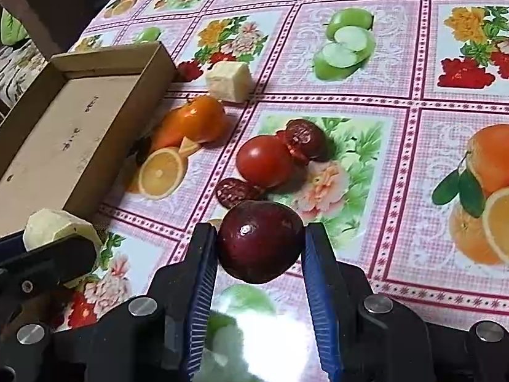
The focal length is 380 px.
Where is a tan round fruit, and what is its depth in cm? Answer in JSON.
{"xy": [162, 173], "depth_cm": 28.6}
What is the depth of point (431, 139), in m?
0.214
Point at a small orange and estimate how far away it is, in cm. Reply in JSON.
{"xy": [466, 230], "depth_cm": 17.1}
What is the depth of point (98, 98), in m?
0.388
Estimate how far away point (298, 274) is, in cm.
19.5
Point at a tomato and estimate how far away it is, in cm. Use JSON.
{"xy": [265, 164], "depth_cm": 22.3}
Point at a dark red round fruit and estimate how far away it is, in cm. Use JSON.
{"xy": [262, 236], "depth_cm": 11.5}
